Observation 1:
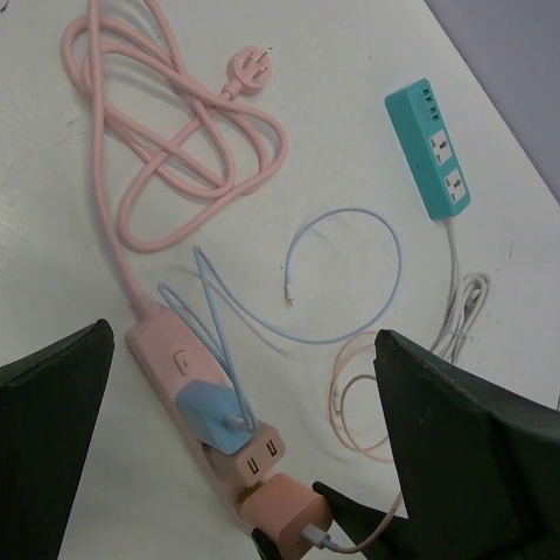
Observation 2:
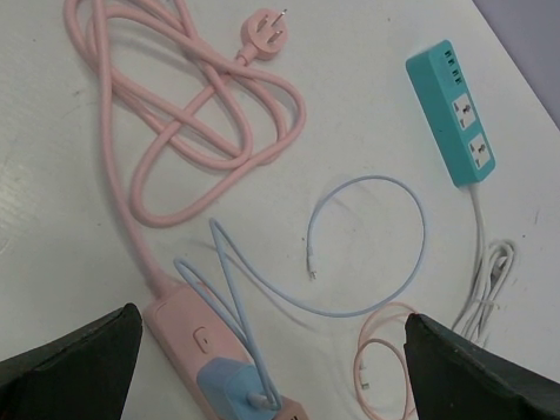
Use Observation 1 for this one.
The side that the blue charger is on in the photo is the right.
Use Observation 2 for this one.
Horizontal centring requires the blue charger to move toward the left.
